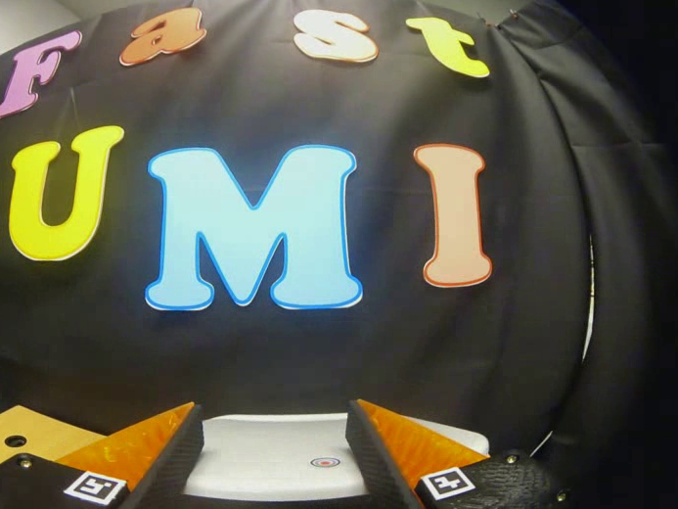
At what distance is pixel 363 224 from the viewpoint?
502 millimetres

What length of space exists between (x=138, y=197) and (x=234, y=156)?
0.18 m

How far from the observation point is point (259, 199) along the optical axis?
0.47 meters

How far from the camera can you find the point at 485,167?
557 millimetres

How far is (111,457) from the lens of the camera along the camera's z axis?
0.07 m

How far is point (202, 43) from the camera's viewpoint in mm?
464

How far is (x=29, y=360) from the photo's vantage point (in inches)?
14.48

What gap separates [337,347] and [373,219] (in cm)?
24.3

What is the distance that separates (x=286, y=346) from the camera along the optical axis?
476 mm

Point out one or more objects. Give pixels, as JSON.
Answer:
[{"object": "raised lid", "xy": [264, 457]}]

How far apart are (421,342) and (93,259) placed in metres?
0.60

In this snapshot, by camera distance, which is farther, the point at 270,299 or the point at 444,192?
the point at 444,192

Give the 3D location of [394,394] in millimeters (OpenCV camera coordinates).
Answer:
(113, 286, 514)

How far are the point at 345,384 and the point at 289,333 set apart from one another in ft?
0.48

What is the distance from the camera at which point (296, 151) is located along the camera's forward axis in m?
0.48

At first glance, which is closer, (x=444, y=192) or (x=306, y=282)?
(x=306, y=282)

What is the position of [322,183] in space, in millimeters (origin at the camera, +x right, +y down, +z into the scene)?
(-24, -129, 488)
